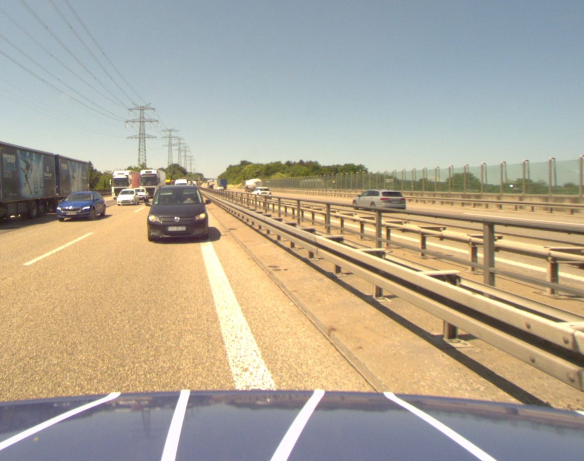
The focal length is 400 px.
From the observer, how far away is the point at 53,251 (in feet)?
31.9

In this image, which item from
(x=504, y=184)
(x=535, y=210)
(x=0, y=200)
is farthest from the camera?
(x=504, y=184)

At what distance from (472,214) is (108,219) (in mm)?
22497

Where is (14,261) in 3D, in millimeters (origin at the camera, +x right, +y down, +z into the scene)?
(-6660, 822, 8260)

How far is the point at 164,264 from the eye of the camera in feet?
27.2

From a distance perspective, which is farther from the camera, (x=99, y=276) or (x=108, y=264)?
(x=108, y=264)

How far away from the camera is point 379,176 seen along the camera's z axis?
178 ft

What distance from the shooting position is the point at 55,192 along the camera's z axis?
22104 millimetres

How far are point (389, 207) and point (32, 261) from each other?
802 inches

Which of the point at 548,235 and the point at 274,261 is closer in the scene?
the point at 274,261

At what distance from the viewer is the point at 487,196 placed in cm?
3667

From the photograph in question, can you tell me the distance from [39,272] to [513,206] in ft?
111

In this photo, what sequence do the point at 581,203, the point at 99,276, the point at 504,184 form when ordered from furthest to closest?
the point at 504,184 > the point at 581,203 > the point at 99,276

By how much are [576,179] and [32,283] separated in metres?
31.9

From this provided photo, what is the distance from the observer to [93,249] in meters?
10.1

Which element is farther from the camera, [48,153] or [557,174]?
[557,174]

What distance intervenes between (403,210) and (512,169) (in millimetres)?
14863

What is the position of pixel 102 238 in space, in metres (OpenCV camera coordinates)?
(-6.29, 0.35, 12.08)

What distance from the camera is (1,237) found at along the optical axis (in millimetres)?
12282

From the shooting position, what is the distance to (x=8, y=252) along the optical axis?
9.44 m

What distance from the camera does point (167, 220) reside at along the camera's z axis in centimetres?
1026

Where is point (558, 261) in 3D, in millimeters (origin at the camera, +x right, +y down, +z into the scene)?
(3216, 354, 6286)

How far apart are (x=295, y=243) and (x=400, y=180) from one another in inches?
1755
